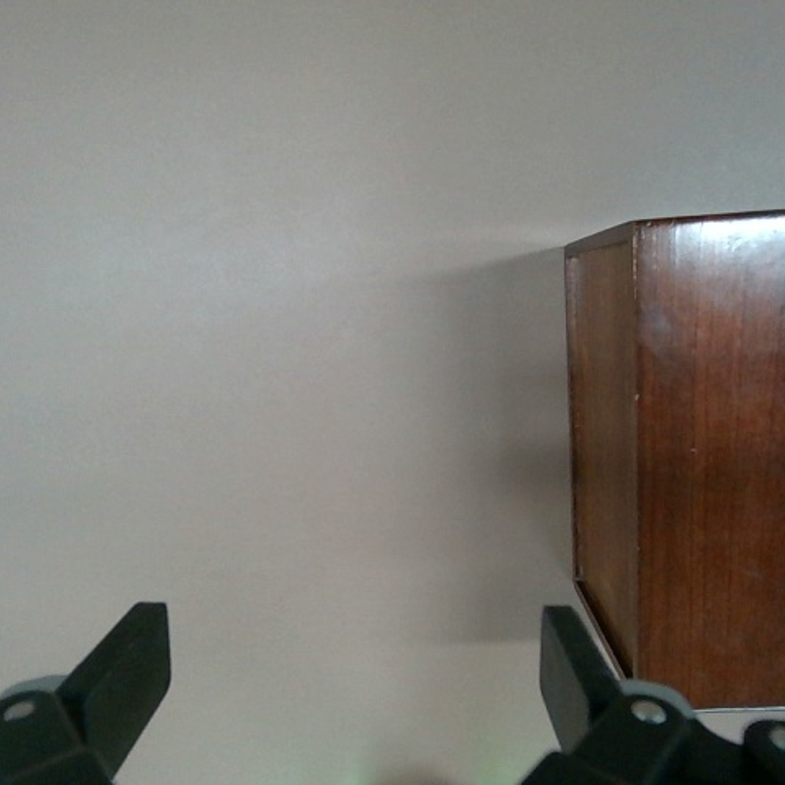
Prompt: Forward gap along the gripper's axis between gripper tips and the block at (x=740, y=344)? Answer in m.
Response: 0.250 m

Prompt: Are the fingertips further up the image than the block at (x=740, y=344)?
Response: no

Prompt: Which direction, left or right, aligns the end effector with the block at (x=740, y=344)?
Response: right

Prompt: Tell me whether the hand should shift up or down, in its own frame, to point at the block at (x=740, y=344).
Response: up

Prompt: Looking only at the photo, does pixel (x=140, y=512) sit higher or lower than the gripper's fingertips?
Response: higher

